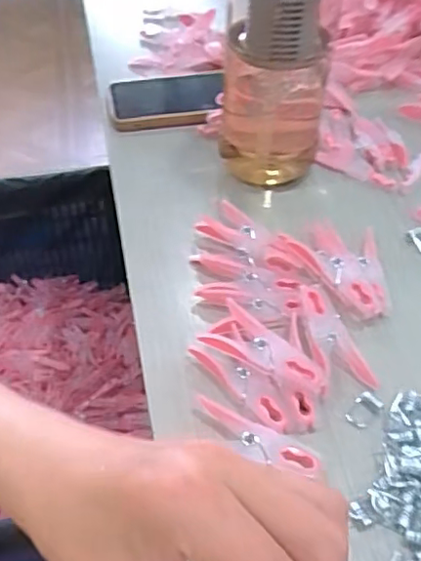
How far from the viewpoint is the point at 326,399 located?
35.0 centimetres

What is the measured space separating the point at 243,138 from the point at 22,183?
2.165 ft

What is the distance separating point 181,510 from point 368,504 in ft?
0.524

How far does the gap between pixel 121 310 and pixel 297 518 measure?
97.8 centimetres

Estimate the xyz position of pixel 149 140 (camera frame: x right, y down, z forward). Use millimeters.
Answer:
(-57, -128, 550)

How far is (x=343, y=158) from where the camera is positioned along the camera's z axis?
0.512 m

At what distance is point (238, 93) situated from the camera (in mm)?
505

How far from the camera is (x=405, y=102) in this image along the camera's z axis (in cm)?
55.7

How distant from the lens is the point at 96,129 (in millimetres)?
1817

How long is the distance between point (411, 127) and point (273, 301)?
0.247m

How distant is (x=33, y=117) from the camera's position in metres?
1.989

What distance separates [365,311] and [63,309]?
870mm

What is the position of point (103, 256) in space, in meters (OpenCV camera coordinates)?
(-0.225, -0.048, 1.212)

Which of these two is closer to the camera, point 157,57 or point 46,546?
point 46,546

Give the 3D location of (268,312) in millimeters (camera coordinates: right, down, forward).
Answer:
(38, 23, 389)

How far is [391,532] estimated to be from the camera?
29.1 cm

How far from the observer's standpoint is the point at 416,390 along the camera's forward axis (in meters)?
0.349

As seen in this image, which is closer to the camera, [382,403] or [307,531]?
[307,531]

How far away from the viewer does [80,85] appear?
77.34 inches

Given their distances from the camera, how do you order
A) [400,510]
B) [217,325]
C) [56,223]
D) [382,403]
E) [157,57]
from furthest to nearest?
[56,223], [157,57], [217,325], [382,403], [400,510]

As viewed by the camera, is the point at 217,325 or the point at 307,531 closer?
the point at 307,531

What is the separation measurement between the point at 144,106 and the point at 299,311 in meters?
0.296

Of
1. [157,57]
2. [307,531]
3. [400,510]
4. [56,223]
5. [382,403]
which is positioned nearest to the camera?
[307,531]
